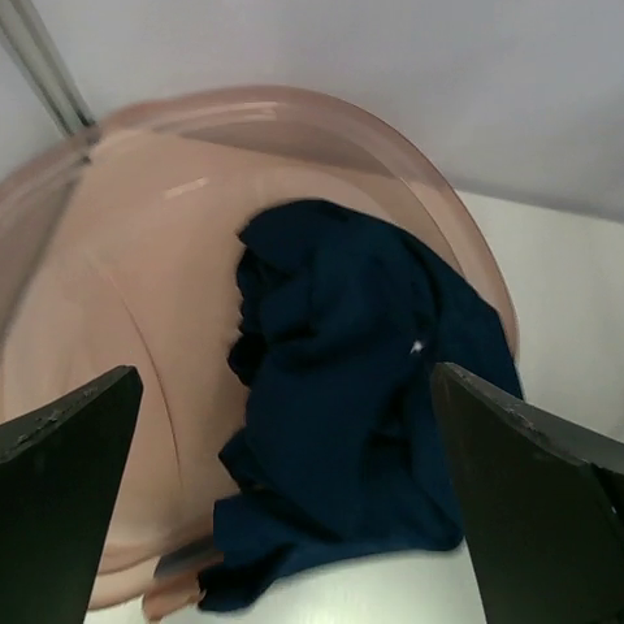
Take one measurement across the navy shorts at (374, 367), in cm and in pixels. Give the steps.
Actual size ~ 23.5 cm
Edge pixels: (352, 558), (391, 223)
Size in pixels = sqrt((391 - 352)**2 + (558 - 223)**2) = 337 px
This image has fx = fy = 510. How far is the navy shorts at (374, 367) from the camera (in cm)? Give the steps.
Depth = focal length * actual size / size in pixels = 510 * 23.5 / 337 = 35.6 cm
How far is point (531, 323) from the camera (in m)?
0.472
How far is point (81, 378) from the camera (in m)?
0.445
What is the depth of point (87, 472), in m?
0.110
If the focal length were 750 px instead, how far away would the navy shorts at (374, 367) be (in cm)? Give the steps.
Depth = focal length * actual size / size in pixels = 750 * 23.5 / 337 = 52.3 cm
